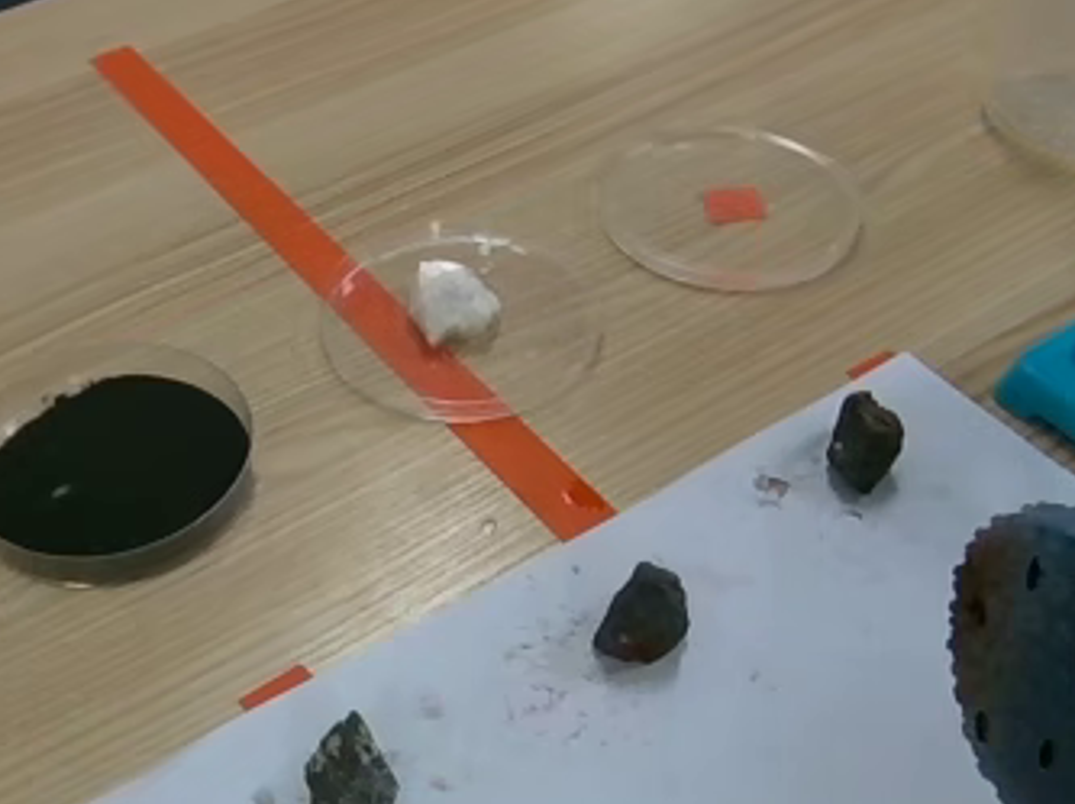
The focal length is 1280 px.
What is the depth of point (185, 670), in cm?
33.9
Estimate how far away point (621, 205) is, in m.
0.459
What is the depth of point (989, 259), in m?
0.431
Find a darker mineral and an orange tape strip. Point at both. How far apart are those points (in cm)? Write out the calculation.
Darker mineral: at (647, 618), depth ≈ 32.3 cm
Orange tape strip: at (511, 450), depth ≈ 38.4 cm
Offset in the image plane ≈ 5.5 cm
Depth offset = 38.4 - 32.3 = 6.1 cm
Straight-line distance = sqrt(offset in the image plane^2 + depth offset^2) = sqrt(5.5^2 + 6.1^2) = 8.2 cm
